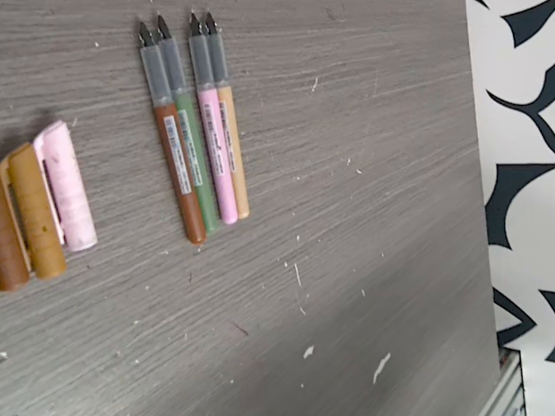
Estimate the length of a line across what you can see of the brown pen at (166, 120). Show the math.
Real size ~ 12.2 cm
Opposite edges: (144, 25), (197, 245)
Apparent size = sqrt((197 - 144)**2 + (245 - 25)**2) = 226 px
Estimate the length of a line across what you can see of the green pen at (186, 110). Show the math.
Real size ~ 12.2 cm
Opposite edges: (163, 18), (216, 231)
Apparent size = sqrt((216 - 163)**2 + (231 - 18)**2) = 219 px
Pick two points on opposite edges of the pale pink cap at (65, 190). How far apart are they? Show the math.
Real size ~ 5.7 cm
Opposite edges: (48, 126), (81, 250)
Apparent size = sqrt((81 - 48)**2 + (250 - 126)**2) = 128 px
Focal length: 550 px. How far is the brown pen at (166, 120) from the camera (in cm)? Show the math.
Depth = focal length * real size / apparent size = 550 * 12.2 / 226 = 29.7 cm
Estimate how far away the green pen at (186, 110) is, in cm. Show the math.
Depth = focal length * real size / apparent size = 550 * 12.2 / 219 = 30.6 cm
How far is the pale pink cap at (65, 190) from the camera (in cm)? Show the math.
Depth = focal length * real size / apparent size = 550 * 5.7 / 128 = 24.5 cm
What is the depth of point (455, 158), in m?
0.648
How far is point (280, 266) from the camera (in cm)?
39.8
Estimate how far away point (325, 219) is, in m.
0.445
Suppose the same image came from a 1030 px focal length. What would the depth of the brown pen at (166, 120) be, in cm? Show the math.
Depth = focal length * real size / apparent size = 1030 * 12.2 / 226 = 55.6 cm
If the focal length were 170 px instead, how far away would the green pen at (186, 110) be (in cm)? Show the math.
Depth = focal length * real size / apparent size = 170 * 12.2 / 219 = 9.5 cm
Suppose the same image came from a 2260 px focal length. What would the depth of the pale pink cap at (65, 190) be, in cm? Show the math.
Depth = focal length * real size / apparent size = 2260 * 5.7 / 128 = 100.6 cm
